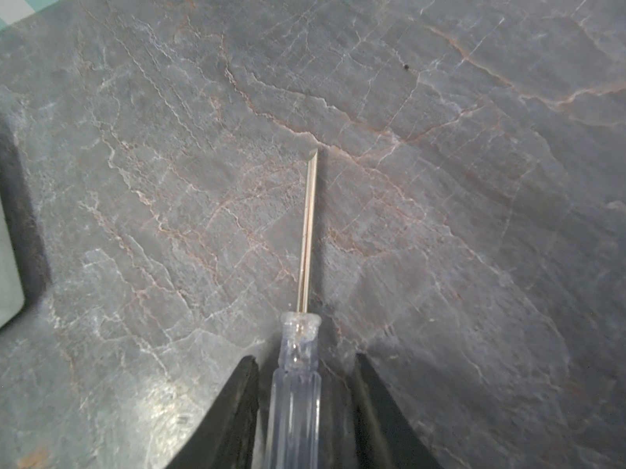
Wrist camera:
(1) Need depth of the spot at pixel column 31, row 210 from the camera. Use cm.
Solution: 14.0 cm
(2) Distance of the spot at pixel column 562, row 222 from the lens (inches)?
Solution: 4.4 in
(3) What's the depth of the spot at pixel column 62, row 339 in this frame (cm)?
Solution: 11.7 cm
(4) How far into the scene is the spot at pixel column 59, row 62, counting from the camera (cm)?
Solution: 17.9 cm
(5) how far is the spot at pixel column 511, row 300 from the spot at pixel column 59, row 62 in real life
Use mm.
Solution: 304 mm
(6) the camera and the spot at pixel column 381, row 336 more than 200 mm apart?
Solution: no
